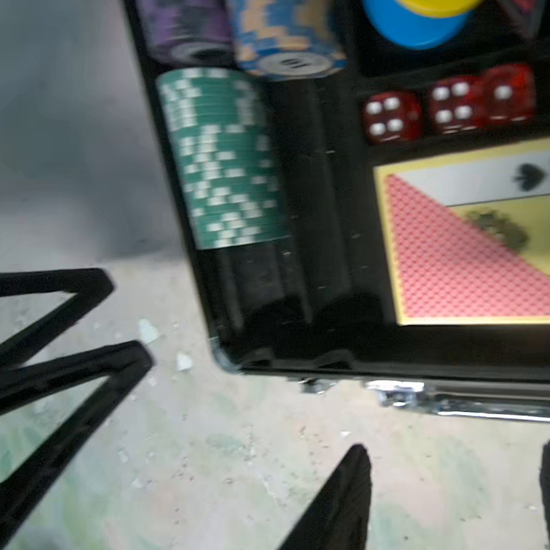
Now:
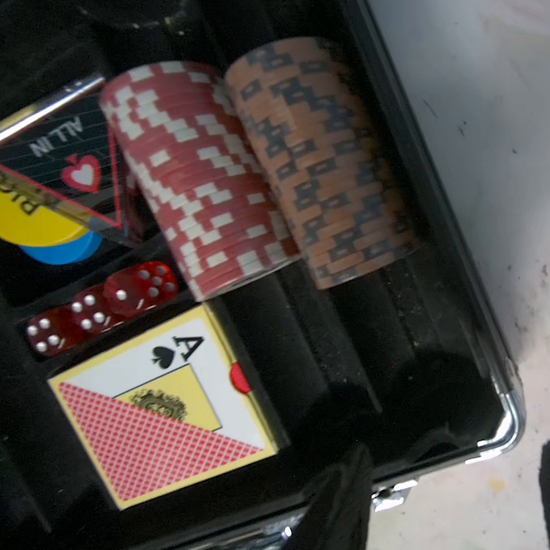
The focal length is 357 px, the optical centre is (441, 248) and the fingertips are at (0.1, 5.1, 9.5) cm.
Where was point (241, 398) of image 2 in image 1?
out of view
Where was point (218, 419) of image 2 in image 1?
out of view
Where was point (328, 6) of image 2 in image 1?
out of view
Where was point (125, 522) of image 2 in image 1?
[399, 338]
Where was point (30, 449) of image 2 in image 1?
[311, 236]
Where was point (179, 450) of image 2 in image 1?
[499, 285]
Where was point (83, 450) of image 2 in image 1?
[384, 253]
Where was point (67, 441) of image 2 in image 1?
[367, 238]
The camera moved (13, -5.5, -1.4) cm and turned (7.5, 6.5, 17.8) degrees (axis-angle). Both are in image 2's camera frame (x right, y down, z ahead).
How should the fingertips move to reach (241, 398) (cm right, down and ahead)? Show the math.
Same point in image 1: out of view, so can't triangulate
Estimated depth ≈ 14.8 cm
Right of the camera ≈ -8.3 cm
Down from the camera ≈ 5.8 cm
Offset = (right, down, depth) - fingertips = (-8.3, 5.8, 14.8) - (0.1, 5.1, 9.5) = (-8.4, 0.7, 5.3) cm
If I closed now, would that point be between the fingertips? no
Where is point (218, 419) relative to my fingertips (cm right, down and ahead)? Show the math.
Same point in image 1: out of view, so can't triangulate
Estimated depth ≈ 15.1 cm
Right of the camera ≈ -9.5 cm
Down from the camera ≈ 6.8 cm
Offset = (right, down, depth) - fingertips = (-9.5, 6.8, 15.1) - (0.1, 5.1, 9.5) = (-9.6, 1.7, 5.6) cm
If I closed now, would that point be between the fingertips? no
